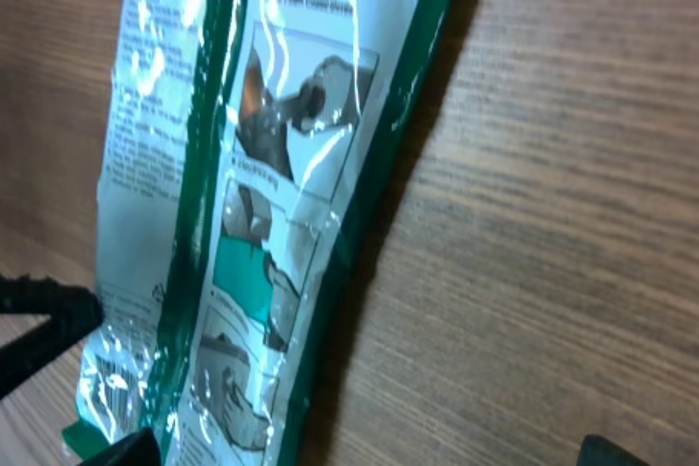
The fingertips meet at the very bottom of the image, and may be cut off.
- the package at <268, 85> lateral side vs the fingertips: left
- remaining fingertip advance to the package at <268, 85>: 8.1 cm
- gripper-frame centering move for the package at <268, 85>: left 2.9 cm; up 6.2 cm
